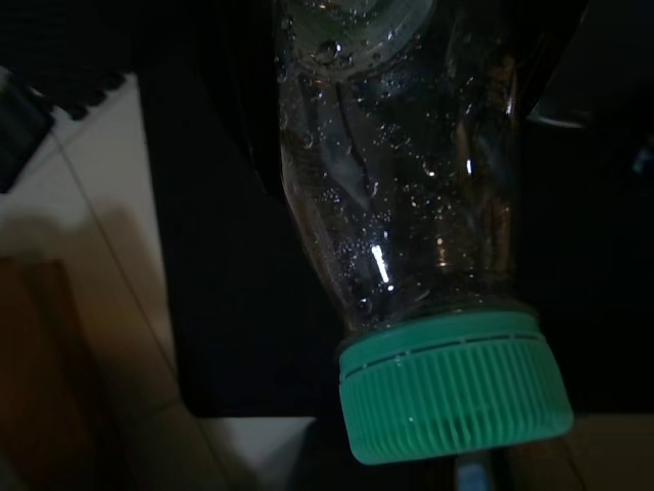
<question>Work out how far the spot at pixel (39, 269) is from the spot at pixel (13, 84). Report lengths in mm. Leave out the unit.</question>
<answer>403</answer>
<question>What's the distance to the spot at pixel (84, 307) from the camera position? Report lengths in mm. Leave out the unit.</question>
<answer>877</answer>
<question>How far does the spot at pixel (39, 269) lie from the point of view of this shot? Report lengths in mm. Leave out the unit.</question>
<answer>818</answer>
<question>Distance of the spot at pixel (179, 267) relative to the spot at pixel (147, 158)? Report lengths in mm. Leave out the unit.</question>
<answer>230</answer>
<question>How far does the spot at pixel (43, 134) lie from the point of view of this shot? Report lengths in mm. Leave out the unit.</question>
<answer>870</answer>
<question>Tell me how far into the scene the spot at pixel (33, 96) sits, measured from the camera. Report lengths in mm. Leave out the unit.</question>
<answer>852</answer>
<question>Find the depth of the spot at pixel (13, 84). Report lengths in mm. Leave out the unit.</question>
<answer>856</answer>
